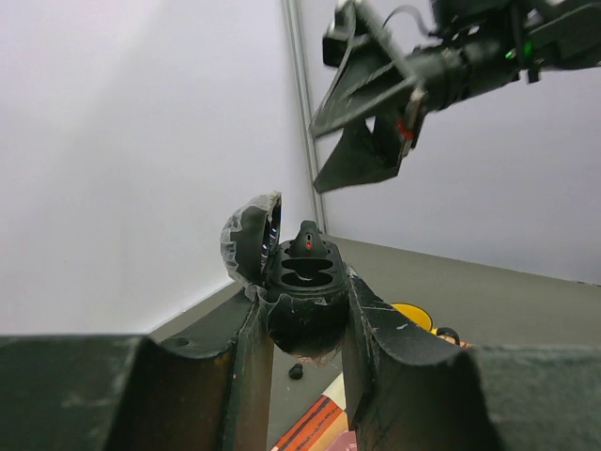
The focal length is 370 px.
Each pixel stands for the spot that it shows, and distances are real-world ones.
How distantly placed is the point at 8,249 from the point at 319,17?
0.803m

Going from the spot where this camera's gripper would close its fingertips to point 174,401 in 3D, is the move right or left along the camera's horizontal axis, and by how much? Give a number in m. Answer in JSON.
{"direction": "left", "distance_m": 0.016}

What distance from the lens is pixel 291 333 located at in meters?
0.102

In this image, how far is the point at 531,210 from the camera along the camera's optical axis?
735 millimetres

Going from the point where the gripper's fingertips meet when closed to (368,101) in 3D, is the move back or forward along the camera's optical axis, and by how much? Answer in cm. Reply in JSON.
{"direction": "forward", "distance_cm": 12.2}

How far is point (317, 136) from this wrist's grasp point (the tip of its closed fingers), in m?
0.144

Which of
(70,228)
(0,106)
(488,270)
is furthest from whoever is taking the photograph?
(488,270)

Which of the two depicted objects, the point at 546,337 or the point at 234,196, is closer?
the point at 546,337

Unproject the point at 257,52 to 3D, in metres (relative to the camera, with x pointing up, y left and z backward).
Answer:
(0.413, 0.113, -0.868)

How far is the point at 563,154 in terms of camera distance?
2.189 ft

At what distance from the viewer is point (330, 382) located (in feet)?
1.747

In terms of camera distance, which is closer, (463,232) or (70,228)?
(70,228)

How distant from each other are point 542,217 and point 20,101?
935 millimetres

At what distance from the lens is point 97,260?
2.154 ft

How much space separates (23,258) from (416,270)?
72.5 centimetres

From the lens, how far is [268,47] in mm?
888

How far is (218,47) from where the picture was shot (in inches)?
30.92

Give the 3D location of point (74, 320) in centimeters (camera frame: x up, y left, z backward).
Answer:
(-16.7, 40.7, -64.0)

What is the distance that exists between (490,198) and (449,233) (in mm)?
128

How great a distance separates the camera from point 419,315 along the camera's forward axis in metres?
0.516

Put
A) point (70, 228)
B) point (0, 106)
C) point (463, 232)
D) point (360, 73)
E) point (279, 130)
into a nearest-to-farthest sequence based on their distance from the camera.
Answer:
point (360, 73) < point (0, 106) < point (70, 228) < point (463, 232) < point (279, 130)

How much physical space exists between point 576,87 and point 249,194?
2.254 ft

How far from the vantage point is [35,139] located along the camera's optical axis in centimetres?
56.3

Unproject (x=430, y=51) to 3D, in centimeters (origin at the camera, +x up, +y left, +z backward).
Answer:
(15.3, -11.0, -31.9)

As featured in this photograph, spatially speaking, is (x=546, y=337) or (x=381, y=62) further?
(x=546, y=337)

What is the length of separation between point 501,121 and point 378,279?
1.306ft

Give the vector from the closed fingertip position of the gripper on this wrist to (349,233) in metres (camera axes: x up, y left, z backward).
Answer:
(-0.002, -0.128, -0.917)
